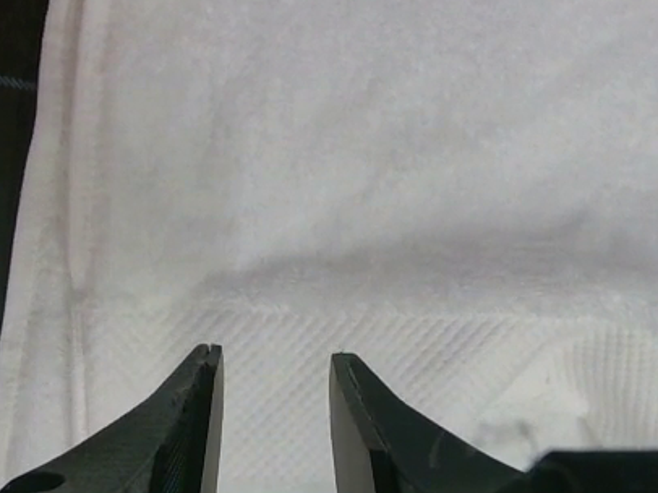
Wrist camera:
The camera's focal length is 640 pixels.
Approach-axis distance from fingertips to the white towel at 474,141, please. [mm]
125 mm
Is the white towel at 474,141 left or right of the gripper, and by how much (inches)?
3.1 in right
